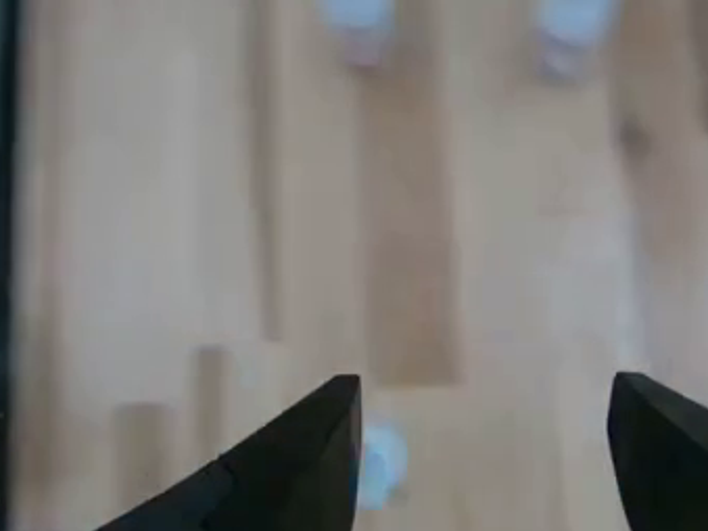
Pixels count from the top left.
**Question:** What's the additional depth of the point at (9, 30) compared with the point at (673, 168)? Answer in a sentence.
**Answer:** That's about 9 cm.

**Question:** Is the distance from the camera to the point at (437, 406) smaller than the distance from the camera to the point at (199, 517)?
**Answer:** No

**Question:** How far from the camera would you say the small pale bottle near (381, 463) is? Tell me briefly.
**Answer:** Somewhere near 33 cm.

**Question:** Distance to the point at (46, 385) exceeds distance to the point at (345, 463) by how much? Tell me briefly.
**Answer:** Close to 27 cm.

